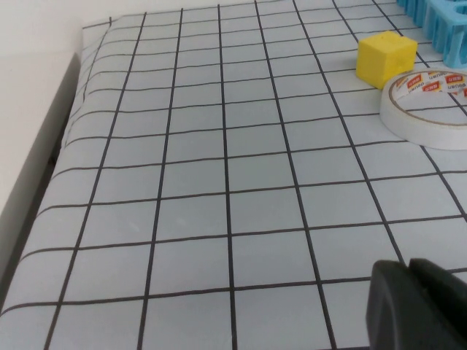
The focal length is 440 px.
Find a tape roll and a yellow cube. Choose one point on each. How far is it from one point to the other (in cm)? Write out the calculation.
Tape roll: at (433, 134), depth ≈ 33.2 cm
Yellow cube: at (387, 54), depth ≈ 38.2 cm
Offset in the image plane ≈ 7.6 cm
Depth offset = 38.2 − 33.2 = 5.0 cm
Straight-line distance = √(offset in the image plane² + depth offset²) = √(7.6² + 5.0²) = 9.1 cm
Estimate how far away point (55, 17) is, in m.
0.627
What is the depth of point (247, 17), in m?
0.574
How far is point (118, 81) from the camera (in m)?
0.466
